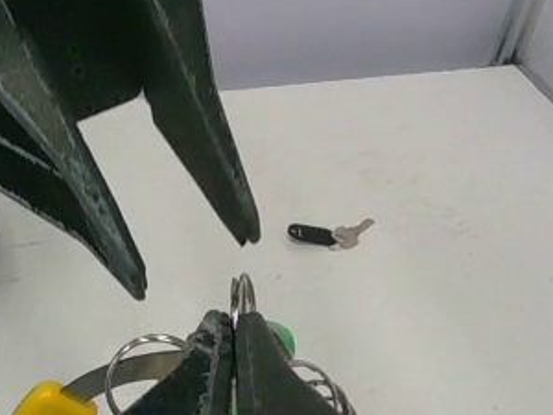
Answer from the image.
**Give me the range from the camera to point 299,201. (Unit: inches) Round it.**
28

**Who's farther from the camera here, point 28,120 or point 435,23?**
point 435,23

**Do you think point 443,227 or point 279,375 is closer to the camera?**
point 279,375

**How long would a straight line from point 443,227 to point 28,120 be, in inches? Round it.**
23

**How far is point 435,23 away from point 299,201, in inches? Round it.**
15

